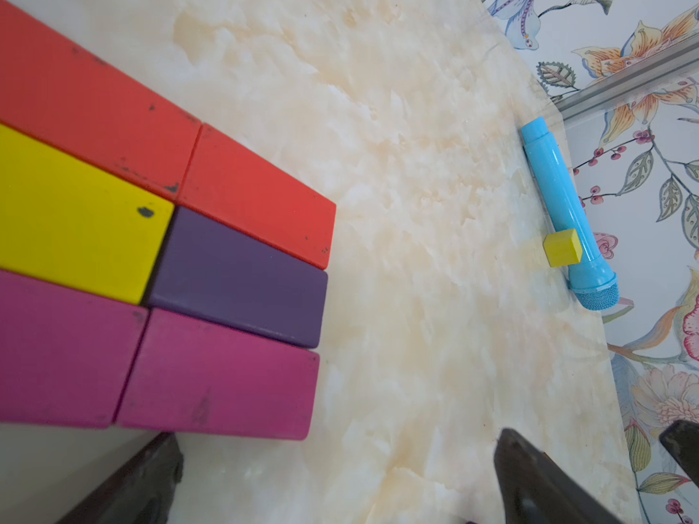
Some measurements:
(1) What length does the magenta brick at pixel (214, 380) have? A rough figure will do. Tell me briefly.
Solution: 2 inches or so.
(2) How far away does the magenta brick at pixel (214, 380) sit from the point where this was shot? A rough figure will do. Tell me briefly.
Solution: 4 inches, roughly.
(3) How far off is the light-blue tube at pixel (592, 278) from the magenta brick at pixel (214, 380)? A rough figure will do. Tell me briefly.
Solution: Just about 18 inches.
